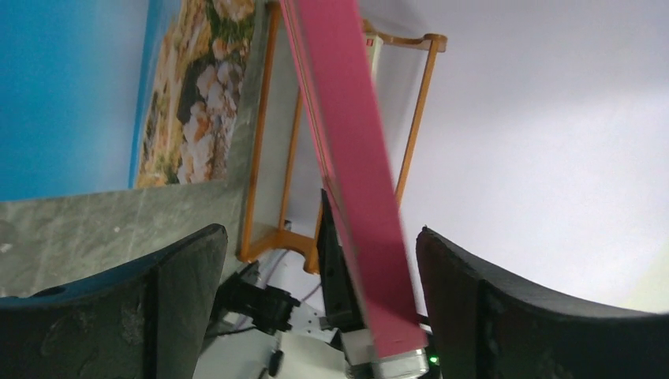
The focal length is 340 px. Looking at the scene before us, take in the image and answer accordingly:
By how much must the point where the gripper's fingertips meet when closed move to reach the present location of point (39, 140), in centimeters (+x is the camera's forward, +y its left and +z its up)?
(14.9, 25.5, 6.2)

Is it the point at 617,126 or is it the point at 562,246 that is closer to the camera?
the point at 617,126

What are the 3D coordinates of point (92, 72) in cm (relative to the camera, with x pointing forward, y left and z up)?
(32.8, 23.4, 11.6)

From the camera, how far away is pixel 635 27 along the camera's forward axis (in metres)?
0.619

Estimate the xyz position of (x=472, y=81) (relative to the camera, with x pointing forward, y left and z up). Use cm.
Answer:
(72.2, -29.7, 23.4)

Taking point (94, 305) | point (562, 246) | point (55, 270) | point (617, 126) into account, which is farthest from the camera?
point (562, 246)

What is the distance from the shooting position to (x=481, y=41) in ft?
2.283

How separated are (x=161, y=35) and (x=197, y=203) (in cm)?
25.3

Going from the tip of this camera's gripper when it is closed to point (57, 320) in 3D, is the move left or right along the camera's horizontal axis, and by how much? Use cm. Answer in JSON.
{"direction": "left", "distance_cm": 4.2}

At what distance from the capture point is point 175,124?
0.449 meters

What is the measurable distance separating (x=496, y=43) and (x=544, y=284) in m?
0.559

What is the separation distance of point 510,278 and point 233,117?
0.550m

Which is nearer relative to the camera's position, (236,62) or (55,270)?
(55,270)

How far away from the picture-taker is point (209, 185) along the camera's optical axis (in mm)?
566

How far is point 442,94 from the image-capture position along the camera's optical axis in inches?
29.48

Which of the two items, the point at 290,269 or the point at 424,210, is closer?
the point at 424,210

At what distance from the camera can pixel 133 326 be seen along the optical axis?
8.1 centimetres

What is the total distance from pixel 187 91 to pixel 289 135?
34.5 cm

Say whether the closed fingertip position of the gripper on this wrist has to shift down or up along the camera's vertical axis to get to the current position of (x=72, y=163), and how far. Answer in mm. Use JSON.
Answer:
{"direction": "up", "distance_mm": 45}

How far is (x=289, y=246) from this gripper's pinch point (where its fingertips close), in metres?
0.663

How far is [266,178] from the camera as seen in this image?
0.731 metres

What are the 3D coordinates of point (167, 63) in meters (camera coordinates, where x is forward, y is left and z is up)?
(0.411, 0.202, 0.156)

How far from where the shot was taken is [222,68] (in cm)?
51.1

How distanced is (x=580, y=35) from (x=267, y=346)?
1116mm

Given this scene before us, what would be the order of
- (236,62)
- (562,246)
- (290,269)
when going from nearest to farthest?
(236,62)
(562,246)
(290,269)

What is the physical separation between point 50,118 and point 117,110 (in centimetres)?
6.9

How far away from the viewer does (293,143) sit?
827 mm
